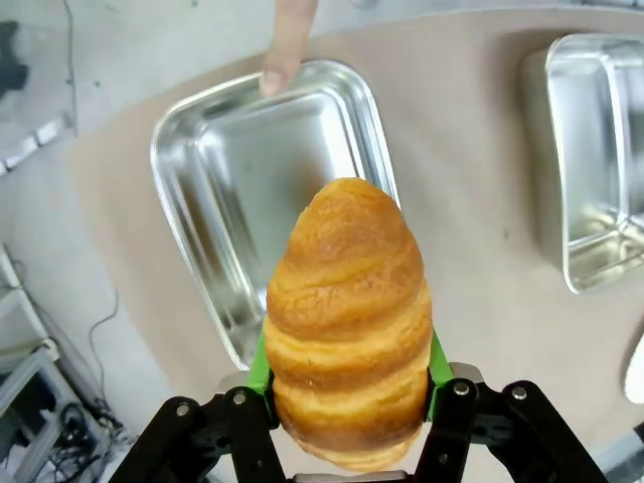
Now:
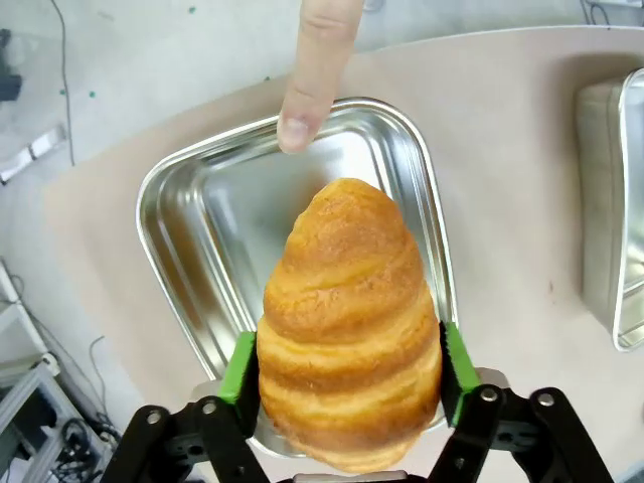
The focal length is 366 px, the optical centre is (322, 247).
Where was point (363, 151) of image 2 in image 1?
[332, 110]
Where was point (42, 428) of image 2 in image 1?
[41, 411]
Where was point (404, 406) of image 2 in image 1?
moved
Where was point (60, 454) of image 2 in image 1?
[58, 438]
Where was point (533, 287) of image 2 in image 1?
[490, 233]
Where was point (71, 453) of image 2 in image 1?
[70, 437]
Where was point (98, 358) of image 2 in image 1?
[97, 343]
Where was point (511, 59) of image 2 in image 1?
[459, 35]
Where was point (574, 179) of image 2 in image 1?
[521, 137]
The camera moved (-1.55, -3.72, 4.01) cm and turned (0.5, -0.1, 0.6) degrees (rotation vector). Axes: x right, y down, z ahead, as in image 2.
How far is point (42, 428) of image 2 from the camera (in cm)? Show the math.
In image 1: (41, 411)
Lens distortion: too large to triangulate
Estimated depth ≈ 107.7 cm
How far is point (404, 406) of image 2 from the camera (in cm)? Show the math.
In image 1: it moved, so can't triangulate
Estimated depth ≈ 10.2 cm
